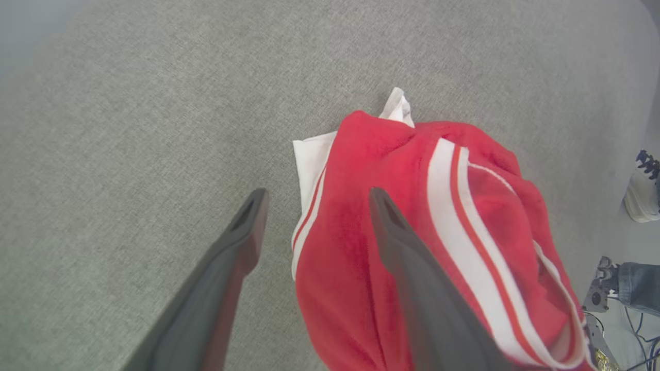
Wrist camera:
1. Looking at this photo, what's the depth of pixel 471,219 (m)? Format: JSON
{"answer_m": 0.109}
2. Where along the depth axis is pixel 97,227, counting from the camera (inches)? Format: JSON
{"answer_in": 5.8}
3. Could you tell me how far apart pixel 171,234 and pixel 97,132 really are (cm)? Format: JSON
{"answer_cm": 8.4}
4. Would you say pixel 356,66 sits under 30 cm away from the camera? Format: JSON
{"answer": true}
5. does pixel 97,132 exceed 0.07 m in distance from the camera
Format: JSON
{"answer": true}
